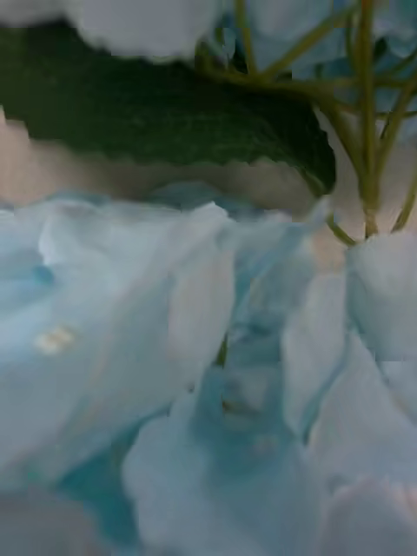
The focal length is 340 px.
the spot at column 394, row 198 distance to camera: 12.8 cm.
